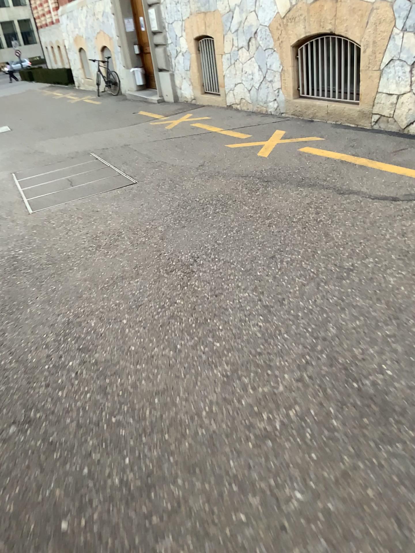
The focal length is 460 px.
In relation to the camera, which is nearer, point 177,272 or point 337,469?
point 337,469

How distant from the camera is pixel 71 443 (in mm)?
1829

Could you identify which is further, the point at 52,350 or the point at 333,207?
the point at 333,207

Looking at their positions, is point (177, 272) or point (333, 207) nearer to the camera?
point (177, 272)

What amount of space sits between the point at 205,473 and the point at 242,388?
1.39 feet

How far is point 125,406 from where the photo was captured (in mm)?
1964

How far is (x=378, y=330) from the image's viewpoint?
6.95 ft

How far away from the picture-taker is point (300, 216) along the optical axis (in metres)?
3.49

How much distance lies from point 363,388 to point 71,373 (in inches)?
53.1

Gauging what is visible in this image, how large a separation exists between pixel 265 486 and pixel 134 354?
100 centimetres

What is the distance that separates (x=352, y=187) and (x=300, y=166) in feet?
2.98

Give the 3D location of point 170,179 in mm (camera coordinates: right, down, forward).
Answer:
(-388, -990, 4969)

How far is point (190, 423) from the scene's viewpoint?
1.81 m

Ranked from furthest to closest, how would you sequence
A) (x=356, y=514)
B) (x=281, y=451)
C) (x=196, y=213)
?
(x=196, y=213) → (x=281, y=451) → (x=356, y=514)

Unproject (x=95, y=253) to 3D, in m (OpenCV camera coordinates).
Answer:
(-0.87, -0.14, 3.56)

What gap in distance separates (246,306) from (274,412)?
2.63 ft

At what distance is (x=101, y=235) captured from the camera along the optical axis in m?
3.87

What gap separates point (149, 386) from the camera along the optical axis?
80.7 inches

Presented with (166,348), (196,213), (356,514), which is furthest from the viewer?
(196,213)

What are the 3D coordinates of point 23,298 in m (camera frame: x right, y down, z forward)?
(-1.23, 0.19, 3.08)

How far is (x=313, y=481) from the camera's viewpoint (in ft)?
4.89

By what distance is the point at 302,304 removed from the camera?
2.42 metres

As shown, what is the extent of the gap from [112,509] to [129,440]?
0.29m
